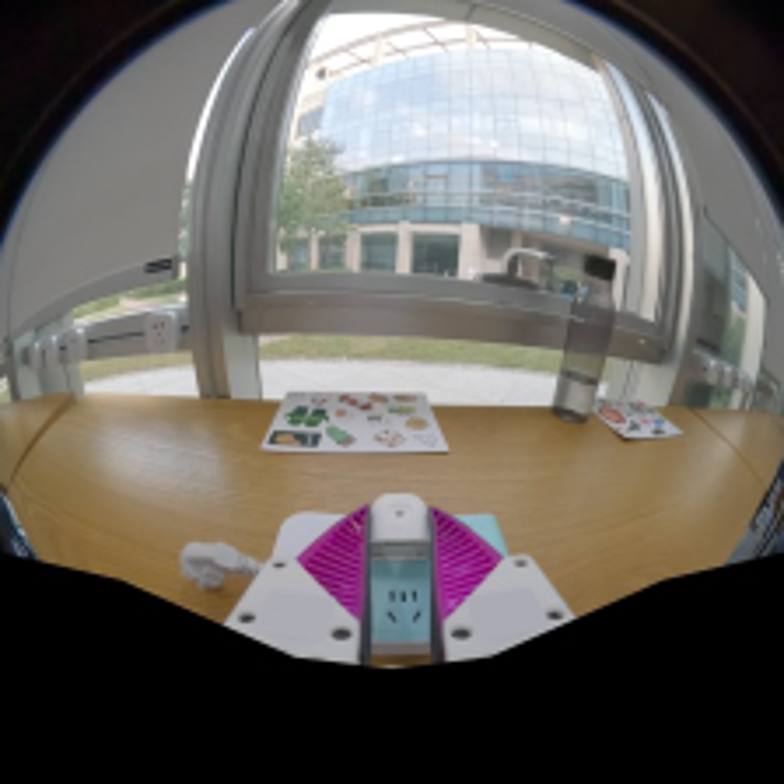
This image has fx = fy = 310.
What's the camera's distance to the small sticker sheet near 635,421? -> 41.2 centimetres
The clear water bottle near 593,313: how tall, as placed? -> 23.4 centimetres
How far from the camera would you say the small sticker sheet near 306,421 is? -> 37.5 centimetres
